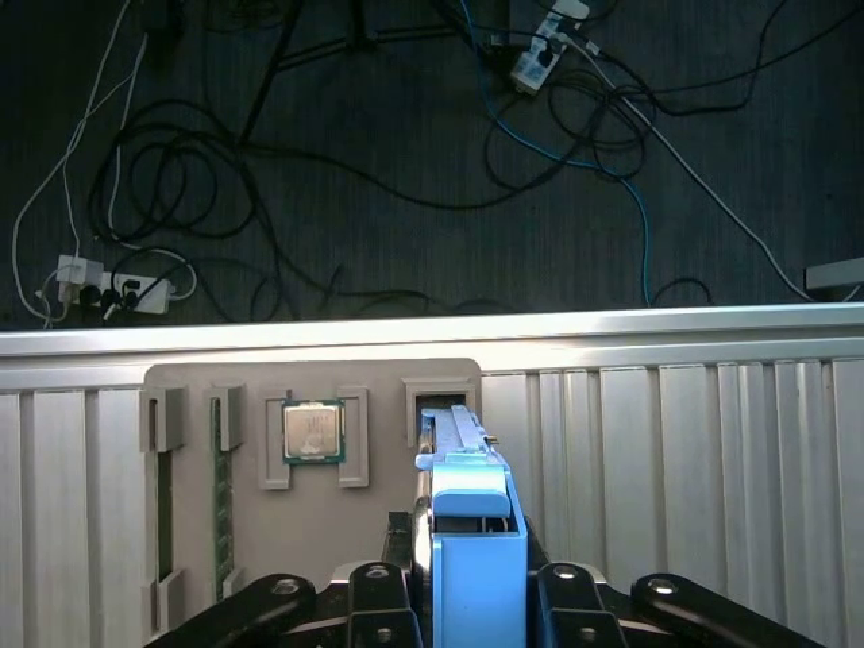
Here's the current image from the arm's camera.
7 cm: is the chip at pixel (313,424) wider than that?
No
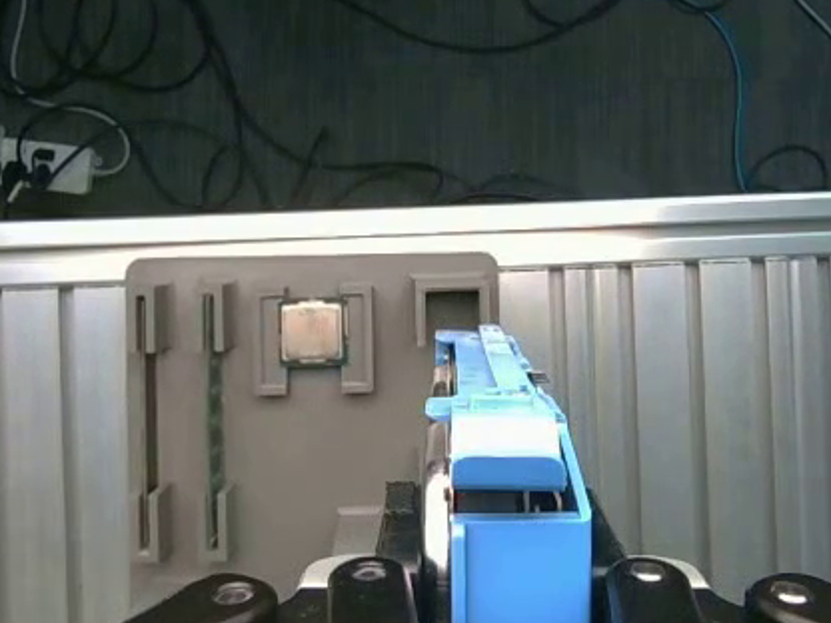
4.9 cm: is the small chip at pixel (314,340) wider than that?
No
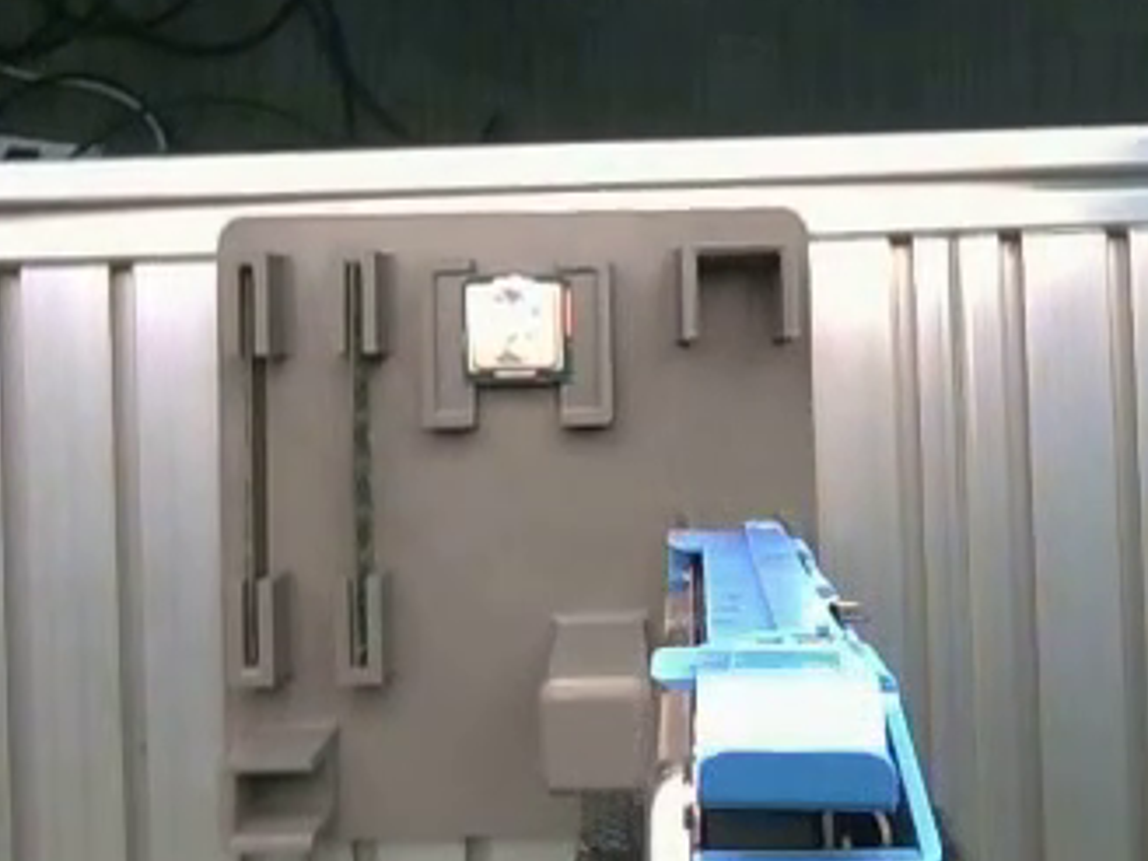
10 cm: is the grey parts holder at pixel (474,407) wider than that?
Yes
